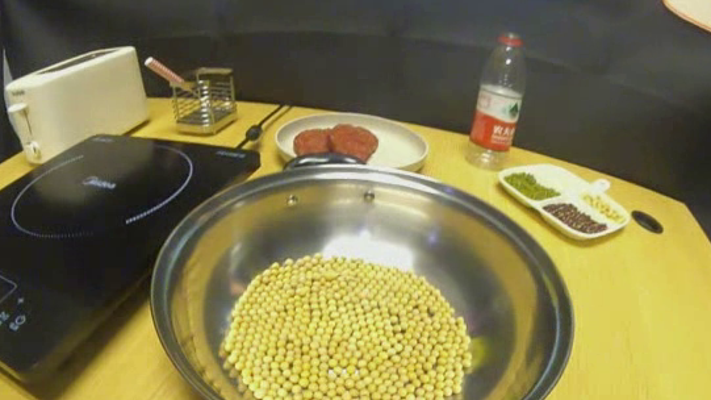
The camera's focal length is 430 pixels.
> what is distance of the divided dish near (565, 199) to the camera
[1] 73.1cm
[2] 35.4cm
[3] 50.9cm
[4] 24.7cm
3
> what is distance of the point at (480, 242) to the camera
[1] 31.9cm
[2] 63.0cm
1
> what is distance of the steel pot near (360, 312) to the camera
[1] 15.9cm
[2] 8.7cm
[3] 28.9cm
3
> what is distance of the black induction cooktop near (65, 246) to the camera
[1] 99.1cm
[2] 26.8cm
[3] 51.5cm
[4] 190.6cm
2
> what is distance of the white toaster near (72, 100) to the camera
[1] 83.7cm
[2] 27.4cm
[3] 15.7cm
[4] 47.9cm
4
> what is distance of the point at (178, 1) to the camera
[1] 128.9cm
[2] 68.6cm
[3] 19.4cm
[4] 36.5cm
2
